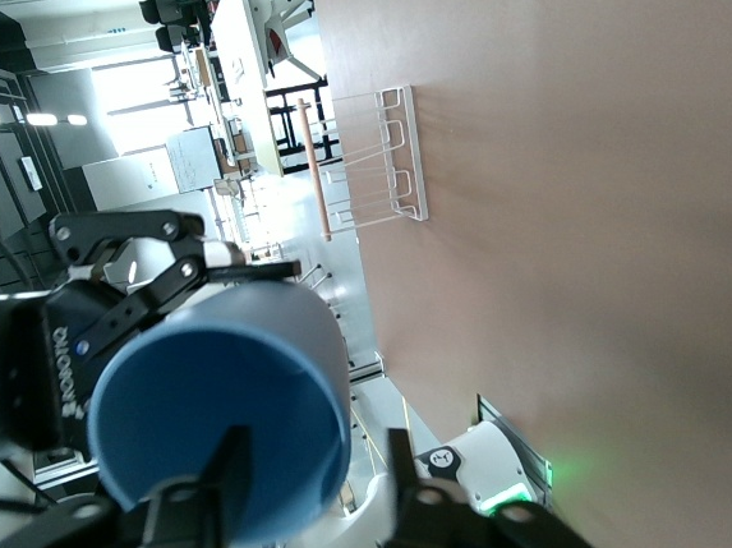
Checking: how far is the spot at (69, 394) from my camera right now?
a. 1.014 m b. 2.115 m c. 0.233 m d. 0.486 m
c
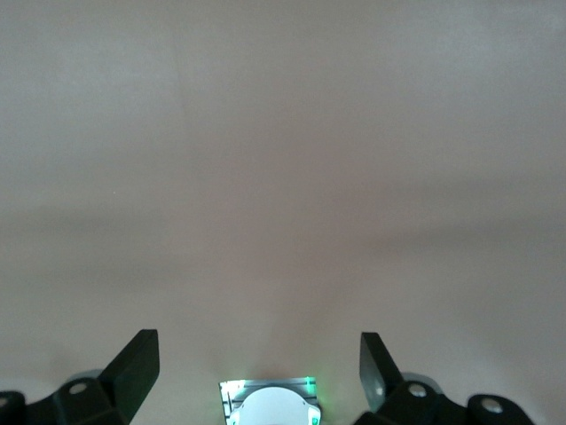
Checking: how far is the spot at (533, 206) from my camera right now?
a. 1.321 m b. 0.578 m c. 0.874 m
b
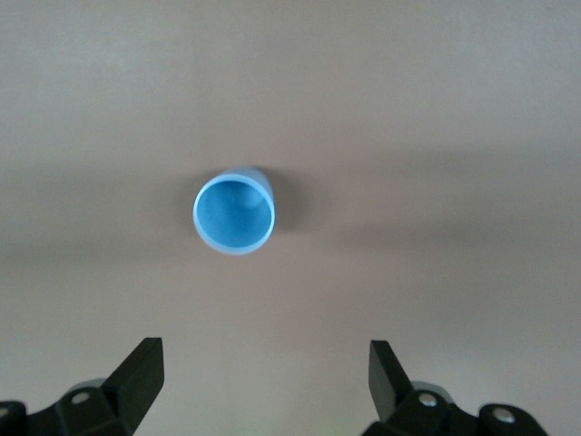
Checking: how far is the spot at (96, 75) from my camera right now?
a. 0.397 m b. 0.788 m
a
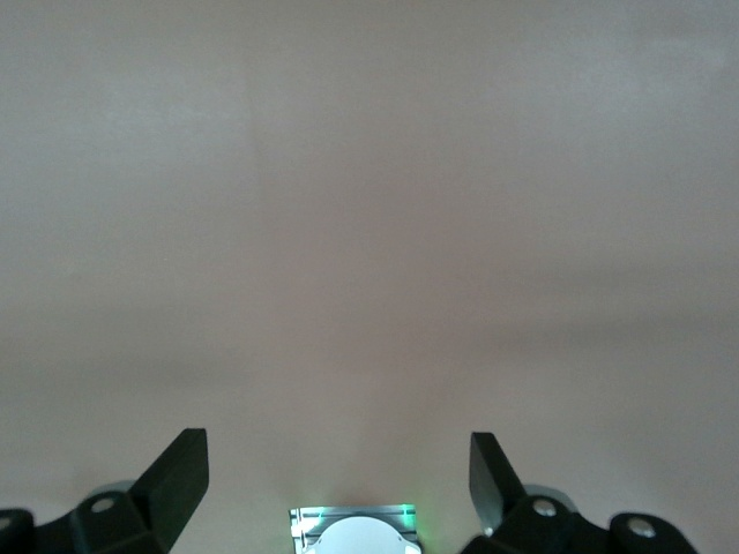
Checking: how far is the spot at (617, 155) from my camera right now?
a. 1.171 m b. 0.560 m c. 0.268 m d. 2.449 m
b
